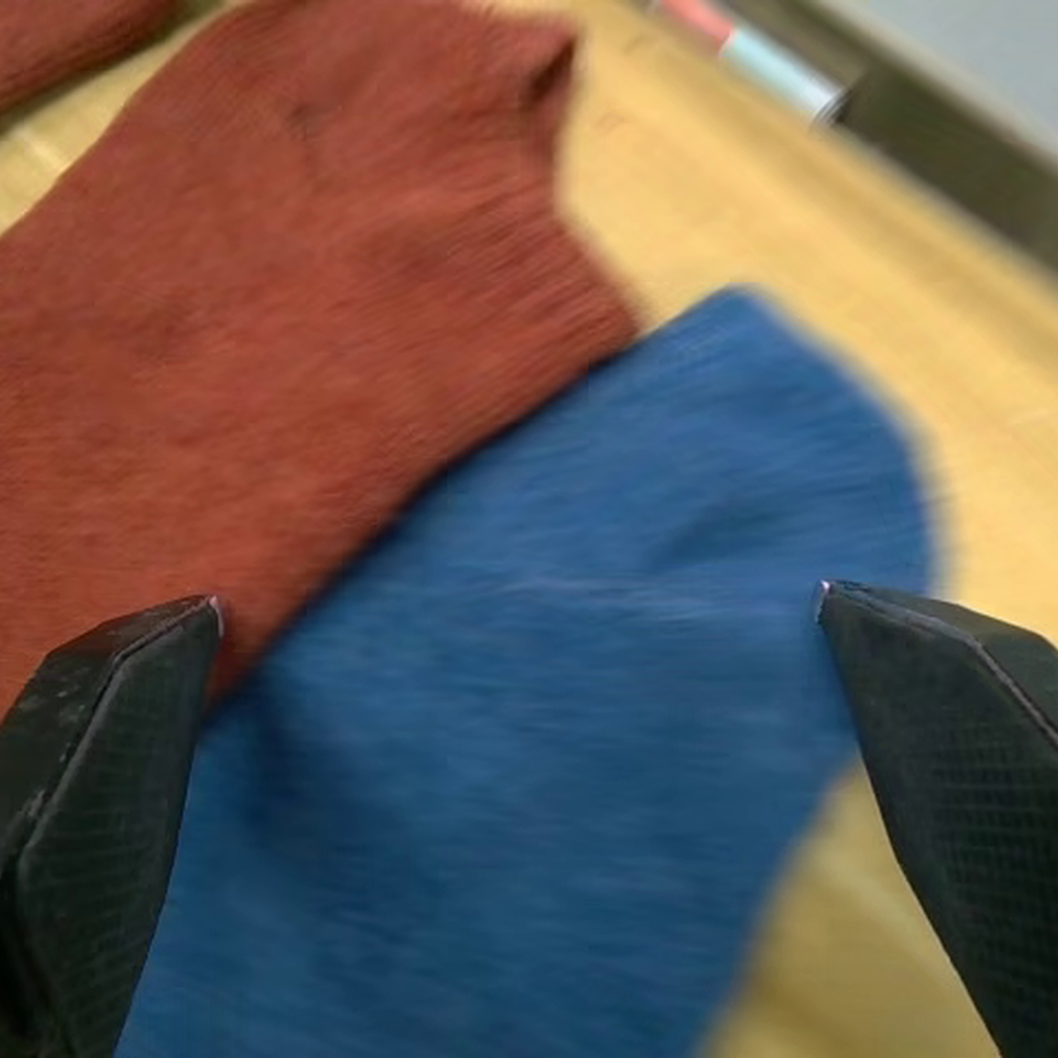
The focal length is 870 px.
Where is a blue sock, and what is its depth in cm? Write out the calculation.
Position in the image: (627, 662)
Edge pixels: (310, 611), (785, 858)
Size in pixels = sqrt((785 - 310)^2 + (858 - 611)^2) = 535 px
Physical size ≈ 6.2 cm
Distance = focal length * physical size / size in pixels = 870 * 6.2 / 535 = 10.1 cm
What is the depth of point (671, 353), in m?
0.12
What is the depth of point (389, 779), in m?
0.10
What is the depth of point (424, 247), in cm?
12.5
